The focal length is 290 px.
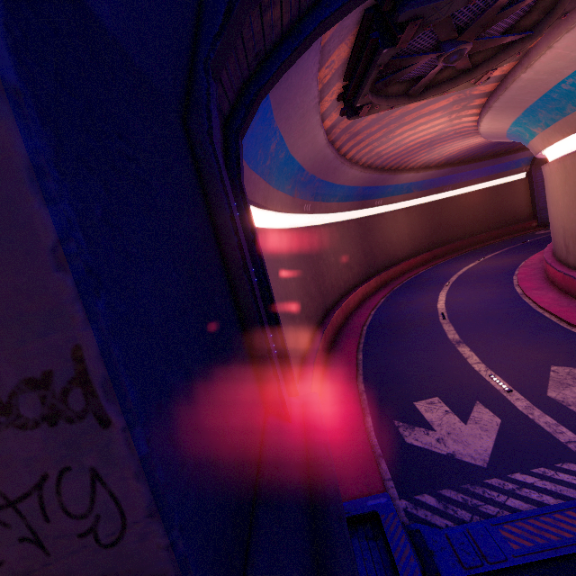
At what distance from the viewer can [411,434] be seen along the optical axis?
30.4ft

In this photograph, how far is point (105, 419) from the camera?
124cm

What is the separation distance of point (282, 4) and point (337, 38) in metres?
4.28

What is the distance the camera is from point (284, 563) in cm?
221

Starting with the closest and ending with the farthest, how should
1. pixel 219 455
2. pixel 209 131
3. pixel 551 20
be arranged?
pixel 219 455 → pixel 209 131 → pixel 551 20

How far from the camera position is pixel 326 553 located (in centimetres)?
246

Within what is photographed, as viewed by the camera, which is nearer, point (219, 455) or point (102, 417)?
point (102, 417)

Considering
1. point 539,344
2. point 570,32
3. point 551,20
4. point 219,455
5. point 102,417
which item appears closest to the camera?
point 102,417

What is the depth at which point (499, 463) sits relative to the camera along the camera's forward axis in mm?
7500

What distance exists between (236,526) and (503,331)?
1668 centimetres

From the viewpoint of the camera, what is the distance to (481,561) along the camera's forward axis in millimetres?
5516

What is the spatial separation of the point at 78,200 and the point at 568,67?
16615mm

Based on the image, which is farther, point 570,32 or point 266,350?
point 570,32

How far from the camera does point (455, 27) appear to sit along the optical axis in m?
8.02

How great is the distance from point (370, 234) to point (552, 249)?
14.8 meters

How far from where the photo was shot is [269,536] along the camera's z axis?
91.7 inches

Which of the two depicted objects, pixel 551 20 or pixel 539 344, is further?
pixel 539 344

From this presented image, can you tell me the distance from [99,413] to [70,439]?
0.60 feet

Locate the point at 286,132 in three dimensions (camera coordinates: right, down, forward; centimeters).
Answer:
(-5, -528, 979)

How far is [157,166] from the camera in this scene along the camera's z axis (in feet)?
7.35

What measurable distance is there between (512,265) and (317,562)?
31781mm

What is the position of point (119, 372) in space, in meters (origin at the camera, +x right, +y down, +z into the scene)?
(-0.73, 0.36, 1.24)

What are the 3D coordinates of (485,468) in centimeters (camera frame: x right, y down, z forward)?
(511, 467, 745)
